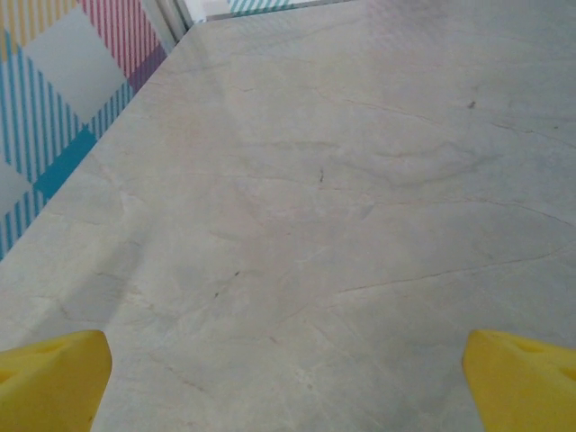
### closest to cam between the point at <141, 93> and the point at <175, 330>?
point at <175, 330>

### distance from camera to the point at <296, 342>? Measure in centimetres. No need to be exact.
17

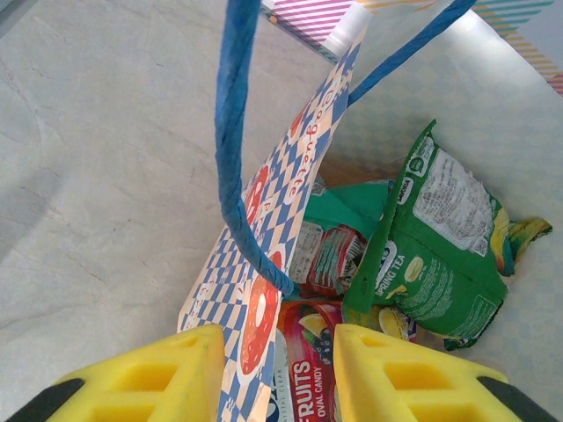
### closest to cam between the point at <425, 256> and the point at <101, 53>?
point at <425, 256>

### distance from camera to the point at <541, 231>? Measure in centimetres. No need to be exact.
26

